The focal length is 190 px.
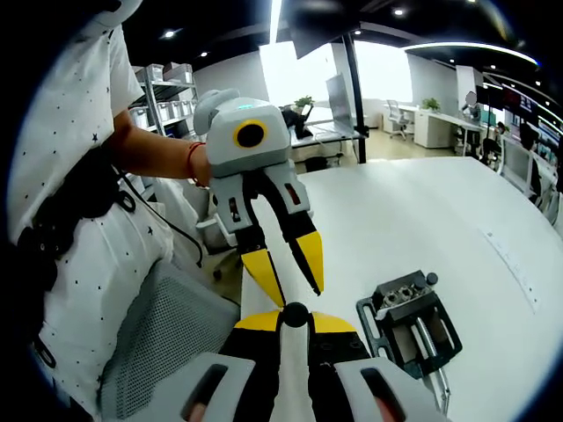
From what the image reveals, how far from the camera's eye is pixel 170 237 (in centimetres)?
25.1

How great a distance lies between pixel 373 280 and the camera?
0.28 m

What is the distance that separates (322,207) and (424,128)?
11.736 feet

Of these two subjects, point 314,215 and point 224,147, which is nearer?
point 224,147

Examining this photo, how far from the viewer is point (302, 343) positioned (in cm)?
22.7

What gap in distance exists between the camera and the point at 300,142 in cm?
66.4

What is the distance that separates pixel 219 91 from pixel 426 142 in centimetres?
383.0

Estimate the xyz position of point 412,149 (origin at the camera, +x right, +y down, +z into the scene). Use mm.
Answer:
(2203, -1322, 2649)

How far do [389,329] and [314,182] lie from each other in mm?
486

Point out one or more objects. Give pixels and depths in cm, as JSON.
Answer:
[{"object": "small dark rubber stopper", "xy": [295, 315], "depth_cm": 11.5}]

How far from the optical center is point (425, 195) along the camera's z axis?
437 mm

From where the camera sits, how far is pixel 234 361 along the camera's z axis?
5.3cm

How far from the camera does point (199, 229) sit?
2.909 ft

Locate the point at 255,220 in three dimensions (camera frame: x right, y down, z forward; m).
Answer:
(-0.029, -0.003, 0.160)

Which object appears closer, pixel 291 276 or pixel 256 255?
pixel 256 255

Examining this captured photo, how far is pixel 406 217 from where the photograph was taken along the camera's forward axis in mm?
385

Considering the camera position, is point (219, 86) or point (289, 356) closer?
point (289, 356)

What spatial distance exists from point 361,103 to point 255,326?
0.91m
